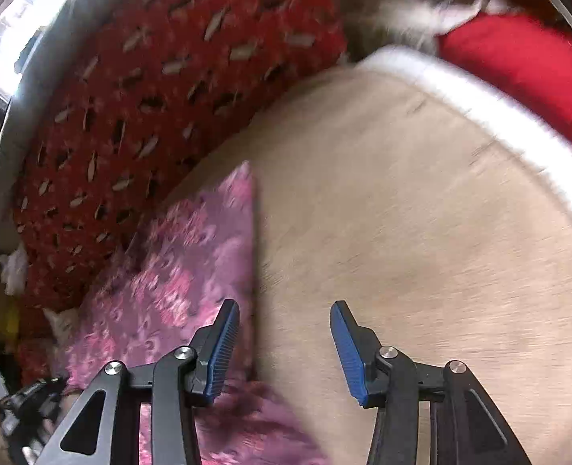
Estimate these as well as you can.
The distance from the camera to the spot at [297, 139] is 22 cm.
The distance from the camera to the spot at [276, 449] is 11 cm.
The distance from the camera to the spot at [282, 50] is 28 cm.
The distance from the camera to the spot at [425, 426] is 8 cm.
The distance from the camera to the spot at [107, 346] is 25 cm.
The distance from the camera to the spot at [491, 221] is 10 cm.
